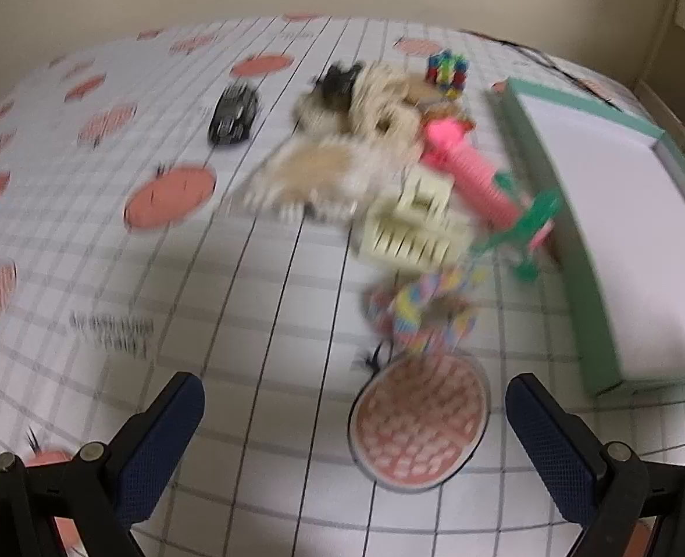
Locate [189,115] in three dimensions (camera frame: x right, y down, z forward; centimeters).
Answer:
(-14.3, -15.0, 28.6)

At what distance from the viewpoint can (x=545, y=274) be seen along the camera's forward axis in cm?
19.3

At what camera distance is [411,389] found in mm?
158

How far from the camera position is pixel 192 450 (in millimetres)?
140

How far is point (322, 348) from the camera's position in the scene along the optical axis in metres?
0.169

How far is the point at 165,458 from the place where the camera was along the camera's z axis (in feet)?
0.250

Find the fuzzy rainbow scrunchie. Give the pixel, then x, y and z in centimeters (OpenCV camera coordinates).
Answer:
[421,314], at (3.8, 1.7, 16.7)

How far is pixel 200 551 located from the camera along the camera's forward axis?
0.374 feet

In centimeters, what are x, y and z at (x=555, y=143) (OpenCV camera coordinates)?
(19.3, -12.3, 26.7)

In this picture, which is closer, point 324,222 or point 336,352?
point 336,352

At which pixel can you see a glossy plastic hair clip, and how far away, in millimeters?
(413,226), 177 millimeters

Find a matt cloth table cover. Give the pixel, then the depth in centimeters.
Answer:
(267, 292), 18.6 centimeters

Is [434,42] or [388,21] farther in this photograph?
[388,21]

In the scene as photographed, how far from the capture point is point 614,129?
29.2 centimetres

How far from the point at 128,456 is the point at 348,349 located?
0.119 meters

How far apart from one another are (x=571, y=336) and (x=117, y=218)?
0.303 meters

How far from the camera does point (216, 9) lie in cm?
50.3

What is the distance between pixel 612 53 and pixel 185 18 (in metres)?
0.825

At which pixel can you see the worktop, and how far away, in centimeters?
[251,484], 13.4 centimeters

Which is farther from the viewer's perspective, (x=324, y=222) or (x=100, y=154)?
(x=100, y=154)

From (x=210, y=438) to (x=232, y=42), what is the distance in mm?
480
